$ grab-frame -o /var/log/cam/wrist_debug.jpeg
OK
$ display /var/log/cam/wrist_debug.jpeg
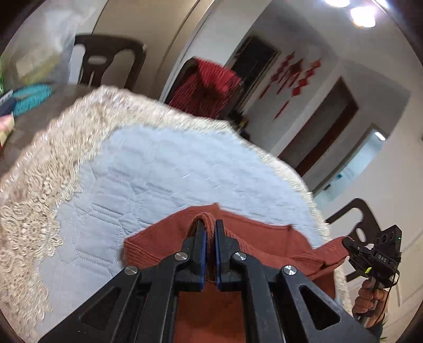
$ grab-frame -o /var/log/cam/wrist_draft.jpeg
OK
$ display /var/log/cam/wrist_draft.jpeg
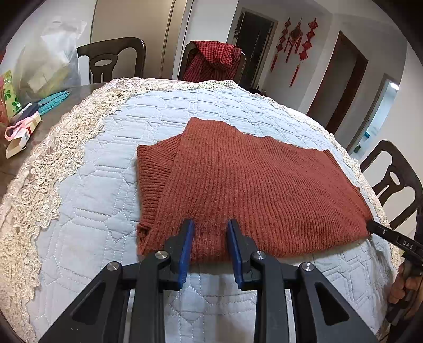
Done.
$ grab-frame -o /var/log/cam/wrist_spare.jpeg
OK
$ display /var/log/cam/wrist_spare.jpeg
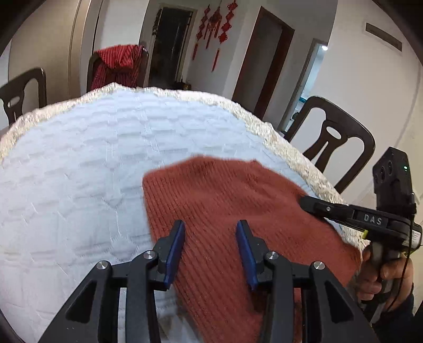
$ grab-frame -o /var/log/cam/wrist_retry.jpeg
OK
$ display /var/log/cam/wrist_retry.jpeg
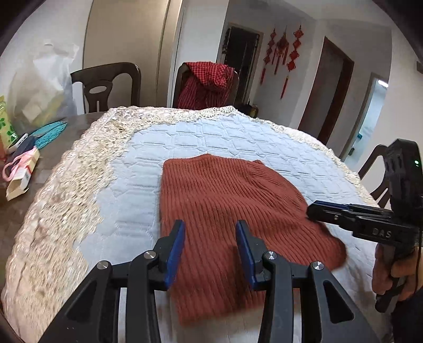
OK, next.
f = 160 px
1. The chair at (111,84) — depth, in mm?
513
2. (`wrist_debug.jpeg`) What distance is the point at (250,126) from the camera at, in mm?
3031
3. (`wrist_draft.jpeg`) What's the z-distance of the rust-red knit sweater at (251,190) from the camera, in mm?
156
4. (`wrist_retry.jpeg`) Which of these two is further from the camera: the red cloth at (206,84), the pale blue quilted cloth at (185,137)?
red cloth
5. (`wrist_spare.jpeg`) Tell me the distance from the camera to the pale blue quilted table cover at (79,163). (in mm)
171
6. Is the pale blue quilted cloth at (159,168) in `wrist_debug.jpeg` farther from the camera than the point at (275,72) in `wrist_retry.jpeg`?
nope
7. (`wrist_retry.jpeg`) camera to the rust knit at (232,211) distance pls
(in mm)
149
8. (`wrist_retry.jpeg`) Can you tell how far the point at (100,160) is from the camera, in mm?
234
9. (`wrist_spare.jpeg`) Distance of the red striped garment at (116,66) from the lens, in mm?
609
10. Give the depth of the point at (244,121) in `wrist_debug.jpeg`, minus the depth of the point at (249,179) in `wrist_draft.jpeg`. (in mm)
2956
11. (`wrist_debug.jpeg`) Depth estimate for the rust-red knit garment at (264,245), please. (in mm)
227
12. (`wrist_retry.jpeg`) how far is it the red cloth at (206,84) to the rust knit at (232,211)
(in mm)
895
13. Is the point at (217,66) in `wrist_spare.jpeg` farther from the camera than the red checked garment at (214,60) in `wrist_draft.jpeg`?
yep
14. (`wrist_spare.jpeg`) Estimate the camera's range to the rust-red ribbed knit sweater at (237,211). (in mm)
146
